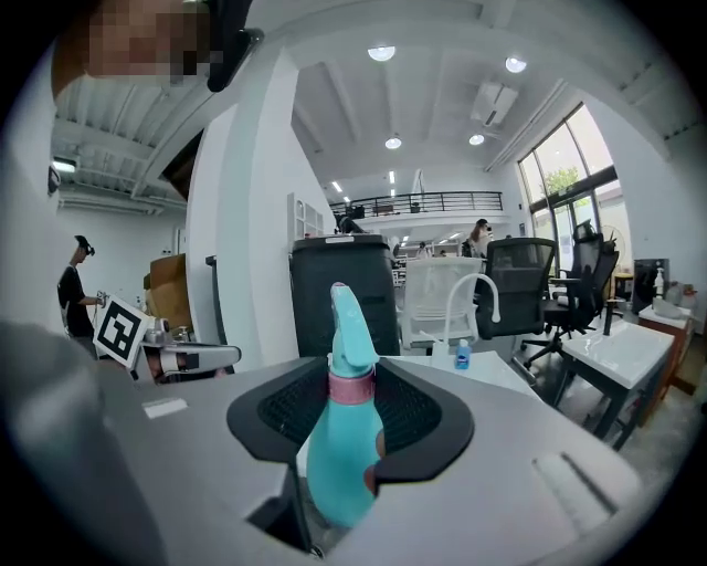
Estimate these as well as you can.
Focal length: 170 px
**Question:** What's the depth of pixel (348,178) in this frame (m)? No need to be exact. Return JSON.
**Answer:** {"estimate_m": 5.9}

**Question:** Please tell me the depth of pixel (387,180) as seen from the camera. (in m) No need to be exact. Return JSON.
**Answer:** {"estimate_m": 5.8}

**Question:** which of pixel (296,196) and pixel (455,187) does the camera see from farther away
Return JSON.
**Answer:** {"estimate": "pixel (455,187)"}

**Question:** which is deeper pixel (264,148) or pixel (456,229)
Return JSON.
**Answer:** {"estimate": "pixel (456,229)"}

**Question:** Estimate depth: pixel (463,205). (in m) No need to be exact. Return JSON.
**Answer:** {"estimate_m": 5.0}

**Question:** Report the point-to-point distance between pixel (348,178) and pixel (455,187). (in m) No need to be exact. Return JSON.
**Answer:** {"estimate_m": 4.0}

